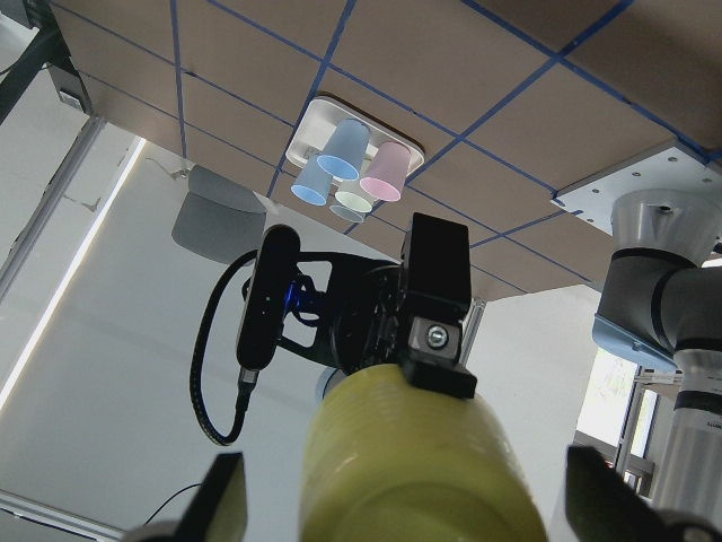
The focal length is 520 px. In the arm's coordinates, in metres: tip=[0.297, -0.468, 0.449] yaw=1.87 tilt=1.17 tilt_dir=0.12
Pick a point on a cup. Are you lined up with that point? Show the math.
Cup: pixel (416, 463)
Where the gripper would land, going straight down: (402, 461)
Offset right in the picture: about 0.004 m
Offset up in the picture: about 0.001 m
Picture right, in the arm's axes = (cos(yaw), sin(yaw)) = (cos(1.87), sin(1.87)) = (-0.295, 0.956)
Picture up, in the arm's axes = (-sin(yaw), cos(yaw)) = (-0.956, -0.295)
Move = offset right * picture right + offset up * picture up = 0.004 * (-0.295, 0.956) + 0.001 * (-0.956, -0.295) = (-0.002, 0.004) m
Target = tip + move = (0.297, -0.468) + (-0.002, 0.004) = (0.295, -0.464) m
Distance to move = sqrt((-0.002)^2 + 0.004^2) = 0.004 m
Lined up (within 0.02 m)? 0.004 < 0.02, so yes
